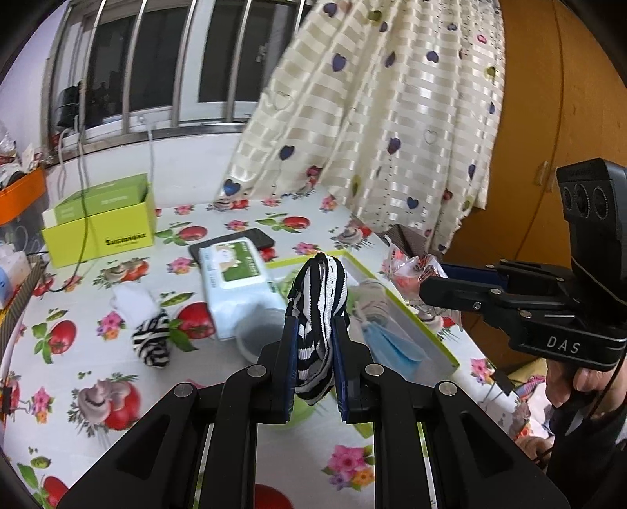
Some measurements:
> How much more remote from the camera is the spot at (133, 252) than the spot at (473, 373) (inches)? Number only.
4.7
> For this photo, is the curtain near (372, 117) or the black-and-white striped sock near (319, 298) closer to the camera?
black-and-white striped sock
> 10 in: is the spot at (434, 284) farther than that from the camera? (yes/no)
No
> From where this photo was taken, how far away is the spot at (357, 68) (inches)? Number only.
18.3
